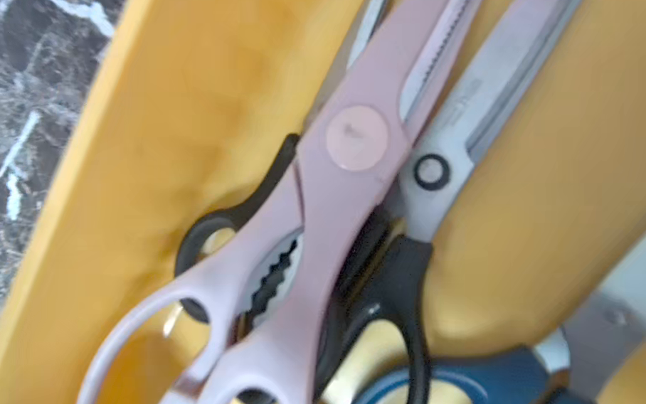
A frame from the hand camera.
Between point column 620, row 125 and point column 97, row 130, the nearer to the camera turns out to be point column 97, row 130.
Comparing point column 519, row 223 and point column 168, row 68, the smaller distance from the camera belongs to point column 168, row 68.
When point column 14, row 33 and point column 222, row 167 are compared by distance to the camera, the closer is point column 222, row 167.
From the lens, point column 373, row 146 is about 12.6 centimeters away.
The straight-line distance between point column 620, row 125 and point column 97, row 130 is 13.1 centimeters.
